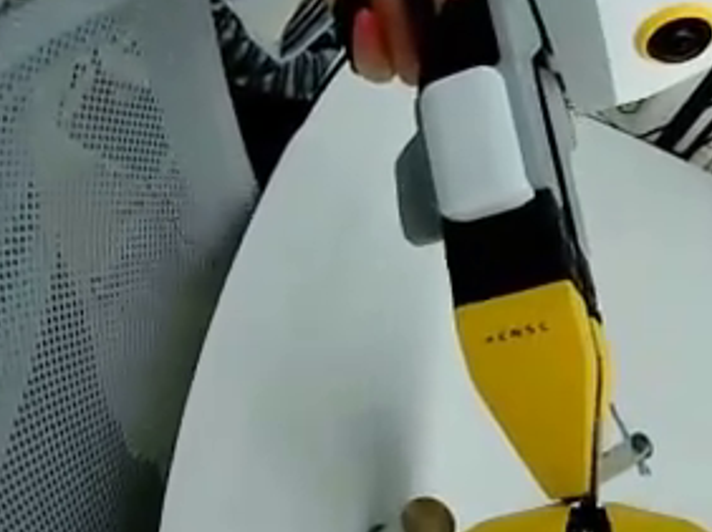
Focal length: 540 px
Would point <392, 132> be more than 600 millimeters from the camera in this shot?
no

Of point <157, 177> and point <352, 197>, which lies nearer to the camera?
point <157, 177>

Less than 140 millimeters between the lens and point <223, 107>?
no

